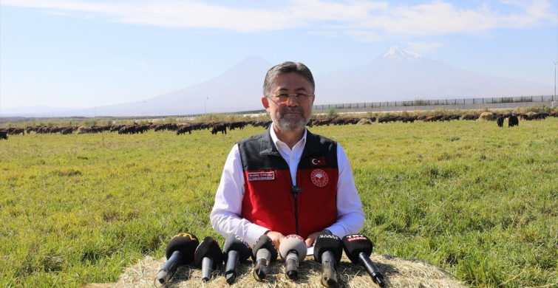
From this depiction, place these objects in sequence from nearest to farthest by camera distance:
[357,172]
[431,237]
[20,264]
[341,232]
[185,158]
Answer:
[341,232] < [20,264] < [431,237] < [357,172] < [185,158]

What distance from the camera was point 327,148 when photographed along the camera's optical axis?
120 inches

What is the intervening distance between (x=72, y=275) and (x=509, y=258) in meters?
4.57

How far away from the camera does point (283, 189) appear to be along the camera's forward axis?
2887mm

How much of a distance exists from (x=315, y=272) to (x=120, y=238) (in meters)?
4.06

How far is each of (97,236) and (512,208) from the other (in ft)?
20.6

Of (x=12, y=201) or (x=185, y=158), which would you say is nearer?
(x=12, y=201)

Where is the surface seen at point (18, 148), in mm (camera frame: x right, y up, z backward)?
(-15489, -241, -24422)

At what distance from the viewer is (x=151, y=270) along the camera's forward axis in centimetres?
266

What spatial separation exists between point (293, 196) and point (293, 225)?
8.0 inches

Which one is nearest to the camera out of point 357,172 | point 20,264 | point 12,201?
point 20,264

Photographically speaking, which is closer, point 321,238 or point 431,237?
point 321,238

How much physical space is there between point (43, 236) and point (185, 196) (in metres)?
2.93

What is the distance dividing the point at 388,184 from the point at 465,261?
16.0ft

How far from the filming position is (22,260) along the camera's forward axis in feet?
15.3

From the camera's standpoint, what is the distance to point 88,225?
6406 millimetres

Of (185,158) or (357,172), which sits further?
(185,158)

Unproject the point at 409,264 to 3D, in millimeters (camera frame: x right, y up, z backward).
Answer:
(830, -762, -2609)

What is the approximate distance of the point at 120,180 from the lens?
426 inches

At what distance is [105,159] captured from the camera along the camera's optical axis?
16234 mm

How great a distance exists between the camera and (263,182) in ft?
9.52

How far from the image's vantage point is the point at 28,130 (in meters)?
50.3

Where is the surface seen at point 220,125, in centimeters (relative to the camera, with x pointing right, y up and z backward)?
(-524, 162, -3691)
